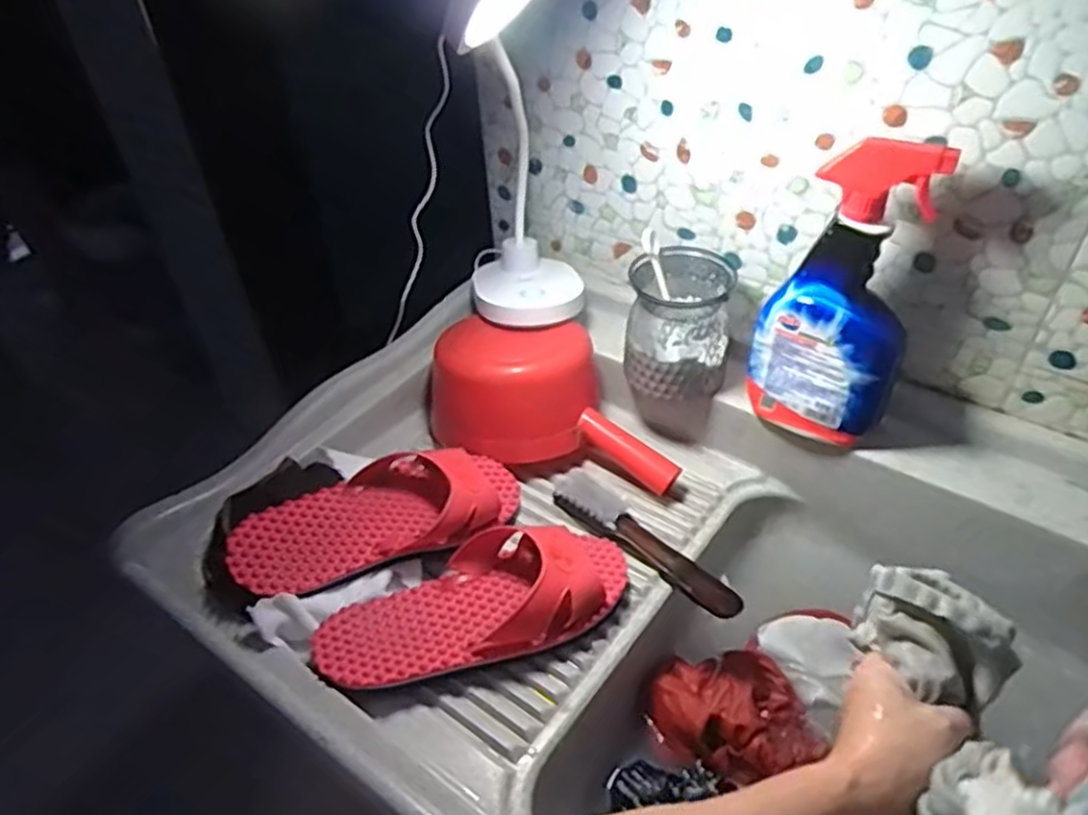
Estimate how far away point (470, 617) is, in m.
0.577
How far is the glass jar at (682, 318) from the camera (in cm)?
75.3
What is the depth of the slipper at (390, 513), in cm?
64.6
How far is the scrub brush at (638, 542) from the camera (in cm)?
68.4
